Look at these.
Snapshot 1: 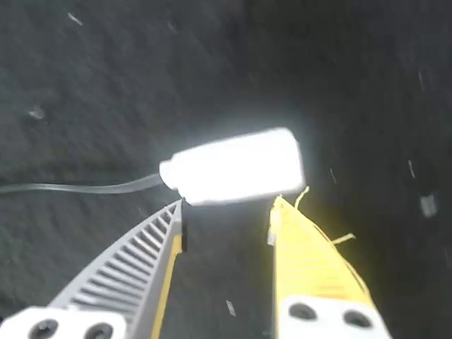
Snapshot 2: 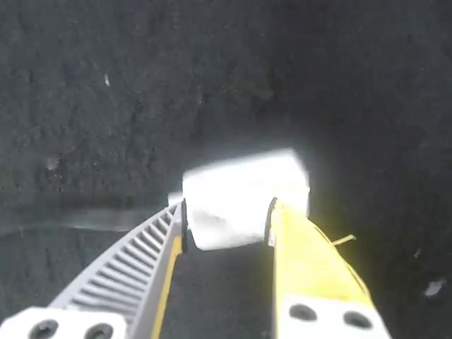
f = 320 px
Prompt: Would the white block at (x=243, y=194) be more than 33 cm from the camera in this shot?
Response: nope

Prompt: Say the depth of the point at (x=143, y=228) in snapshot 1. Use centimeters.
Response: 10.8

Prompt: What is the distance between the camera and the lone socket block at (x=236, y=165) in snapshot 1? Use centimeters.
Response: 13.2

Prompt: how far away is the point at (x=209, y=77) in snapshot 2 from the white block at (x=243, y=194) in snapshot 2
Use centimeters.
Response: 5.9

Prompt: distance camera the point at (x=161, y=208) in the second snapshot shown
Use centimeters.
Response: 15.0

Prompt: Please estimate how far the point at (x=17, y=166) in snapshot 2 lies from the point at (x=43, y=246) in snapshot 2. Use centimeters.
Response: 3.9

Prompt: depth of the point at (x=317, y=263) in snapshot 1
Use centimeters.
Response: 9.4

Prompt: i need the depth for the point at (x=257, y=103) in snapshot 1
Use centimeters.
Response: 15.3

